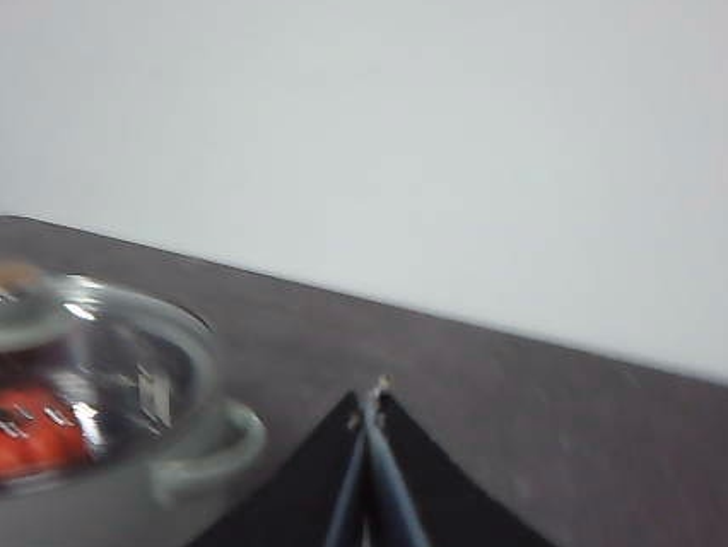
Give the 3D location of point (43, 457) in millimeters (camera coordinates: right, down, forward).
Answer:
(-180, 103, 437)

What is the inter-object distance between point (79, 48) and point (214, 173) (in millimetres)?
230

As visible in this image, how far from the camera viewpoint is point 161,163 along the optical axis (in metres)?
0.98

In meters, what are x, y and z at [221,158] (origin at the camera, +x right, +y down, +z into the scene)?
(-0.174, -0.141, 0.939)

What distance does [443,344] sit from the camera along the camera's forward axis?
81.3cm

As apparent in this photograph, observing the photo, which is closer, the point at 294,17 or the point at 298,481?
the point at 298,481

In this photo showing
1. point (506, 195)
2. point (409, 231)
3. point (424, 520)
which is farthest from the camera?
point (409, 231)

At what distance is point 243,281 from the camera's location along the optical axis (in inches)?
36.87

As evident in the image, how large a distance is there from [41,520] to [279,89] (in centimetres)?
60.9

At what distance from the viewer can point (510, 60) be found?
758mm

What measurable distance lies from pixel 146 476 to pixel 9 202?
0.84 metres

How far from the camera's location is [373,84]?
0.83 m

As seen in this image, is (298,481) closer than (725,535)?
Yes

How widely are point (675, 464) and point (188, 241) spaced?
639mm

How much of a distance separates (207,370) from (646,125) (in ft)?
1.61

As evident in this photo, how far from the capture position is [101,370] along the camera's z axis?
1.772 ft

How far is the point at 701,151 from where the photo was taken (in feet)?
2.35

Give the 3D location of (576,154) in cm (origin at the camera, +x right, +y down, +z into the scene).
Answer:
(21.2, -11.9, 76.6)

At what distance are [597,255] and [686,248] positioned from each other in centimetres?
8.4

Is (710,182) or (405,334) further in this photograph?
(405,334)

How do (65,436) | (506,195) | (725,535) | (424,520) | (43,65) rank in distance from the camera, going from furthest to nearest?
(43,65)
(506,195)
(725,535)
(65,436)
(424,520)

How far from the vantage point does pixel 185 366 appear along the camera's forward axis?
0.50m

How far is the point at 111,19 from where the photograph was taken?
925 millimetres
